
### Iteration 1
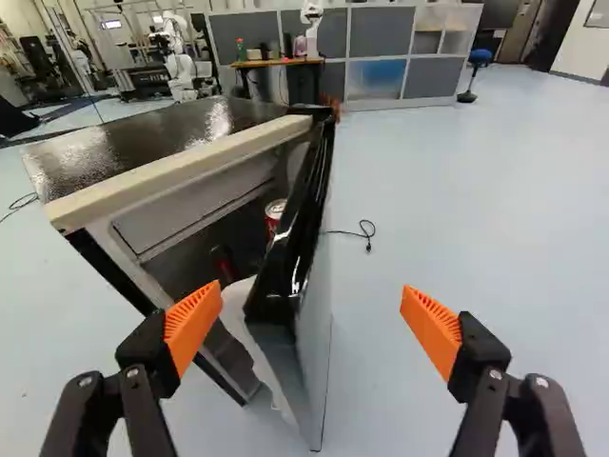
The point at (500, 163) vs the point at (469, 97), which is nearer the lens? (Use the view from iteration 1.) The point at (500, 163).

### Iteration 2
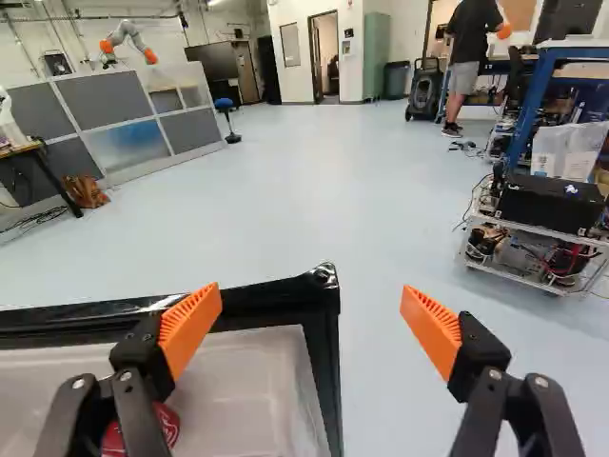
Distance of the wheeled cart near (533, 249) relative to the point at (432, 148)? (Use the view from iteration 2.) 7.8 ft.

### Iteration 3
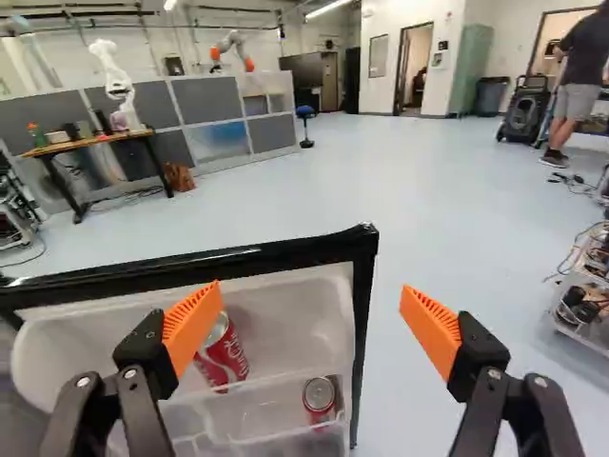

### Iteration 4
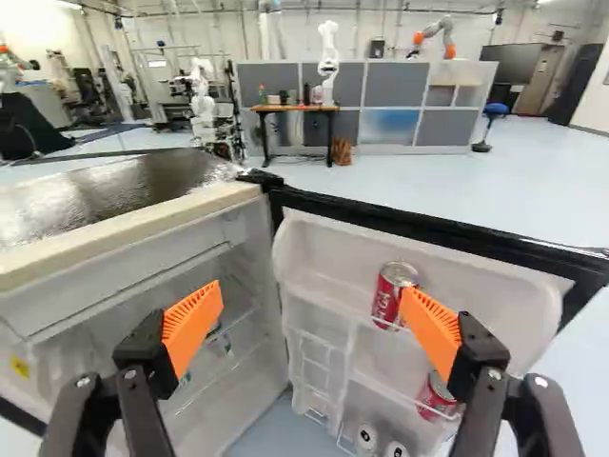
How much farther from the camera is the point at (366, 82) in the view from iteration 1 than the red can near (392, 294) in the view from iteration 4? 9.6 ft.
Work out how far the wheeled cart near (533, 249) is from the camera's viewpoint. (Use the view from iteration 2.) 3.3 ft.
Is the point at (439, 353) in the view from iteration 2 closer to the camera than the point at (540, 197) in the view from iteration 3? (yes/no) Yes.
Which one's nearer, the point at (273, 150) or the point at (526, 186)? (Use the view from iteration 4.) The point at (526, 186).
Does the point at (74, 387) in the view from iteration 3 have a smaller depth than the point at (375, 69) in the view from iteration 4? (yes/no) Yes.
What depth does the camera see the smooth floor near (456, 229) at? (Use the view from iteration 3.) 5.7 ft.
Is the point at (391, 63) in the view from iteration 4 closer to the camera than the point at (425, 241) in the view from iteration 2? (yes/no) No.
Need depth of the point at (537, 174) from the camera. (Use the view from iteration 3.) 8.3 ft.
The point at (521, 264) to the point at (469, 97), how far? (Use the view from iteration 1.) 11.9 ft.
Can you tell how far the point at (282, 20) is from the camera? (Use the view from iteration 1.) 8.7 ft.
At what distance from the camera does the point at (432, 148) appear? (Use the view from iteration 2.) 9.8 ft.
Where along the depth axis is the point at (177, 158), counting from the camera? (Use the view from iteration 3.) 10.0 ft.
